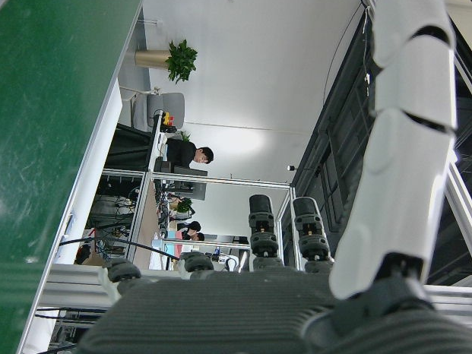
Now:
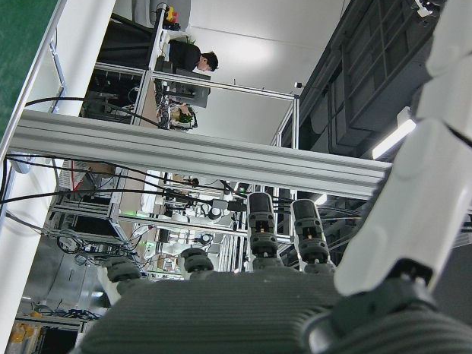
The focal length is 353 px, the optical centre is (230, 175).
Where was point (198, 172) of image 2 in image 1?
hidden
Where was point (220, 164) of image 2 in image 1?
hidden
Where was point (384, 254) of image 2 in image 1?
moved
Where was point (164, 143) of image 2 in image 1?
hidden
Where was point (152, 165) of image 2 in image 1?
hidden
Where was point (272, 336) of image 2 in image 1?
on the gripper
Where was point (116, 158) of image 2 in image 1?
hidden
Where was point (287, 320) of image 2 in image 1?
on the gripper
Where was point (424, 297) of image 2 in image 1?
on the gripper
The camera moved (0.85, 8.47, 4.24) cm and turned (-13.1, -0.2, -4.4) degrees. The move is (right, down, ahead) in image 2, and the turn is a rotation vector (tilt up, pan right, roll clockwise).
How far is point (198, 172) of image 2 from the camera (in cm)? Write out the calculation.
Match in image 1: hidden, so can't triangulate
Depth by eye ≈ 54.4 cm
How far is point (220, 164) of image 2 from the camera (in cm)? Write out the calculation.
Match in image 1: hidden, so can't triangulate
Depth by eye ≈ 54.7 cm
